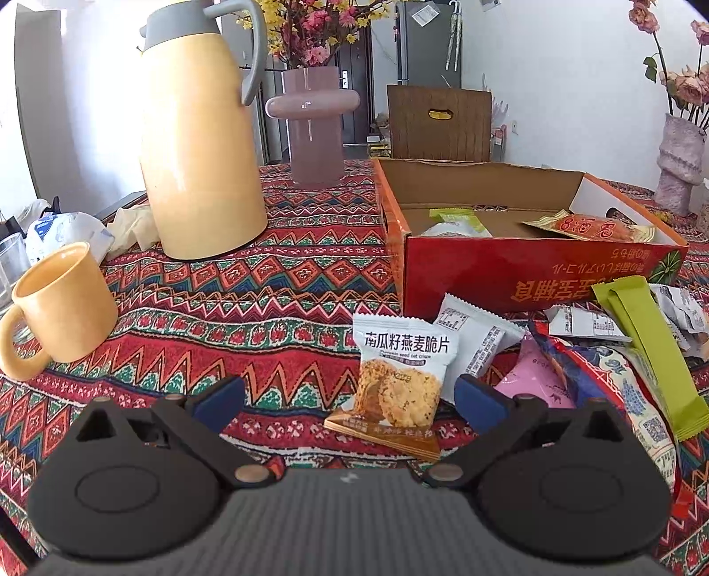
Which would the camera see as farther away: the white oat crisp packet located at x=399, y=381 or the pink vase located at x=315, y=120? pink vase
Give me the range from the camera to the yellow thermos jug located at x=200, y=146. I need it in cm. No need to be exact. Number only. 28
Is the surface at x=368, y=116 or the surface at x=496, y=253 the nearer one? surface at x=496, y=253
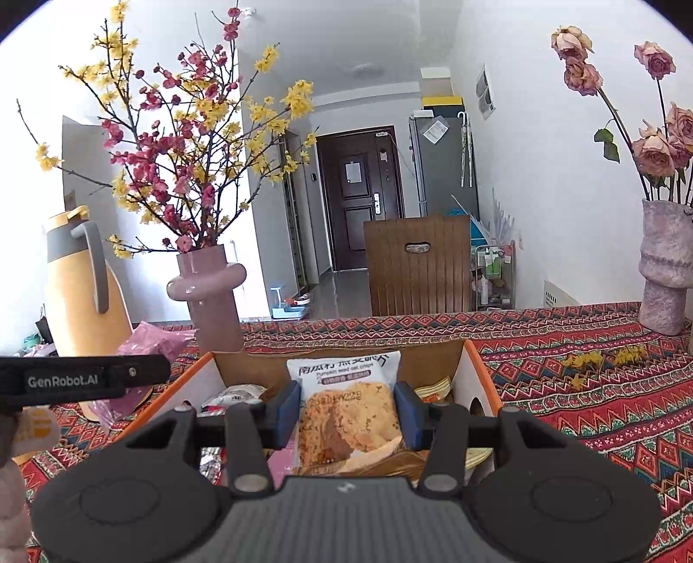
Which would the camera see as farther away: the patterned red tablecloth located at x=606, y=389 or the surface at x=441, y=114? surface at x=441, y=114
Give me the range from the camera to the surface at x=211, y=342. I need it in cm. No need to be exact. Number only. 54
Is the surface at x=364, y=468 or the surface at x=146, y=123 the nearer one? surface at x=364, y=468
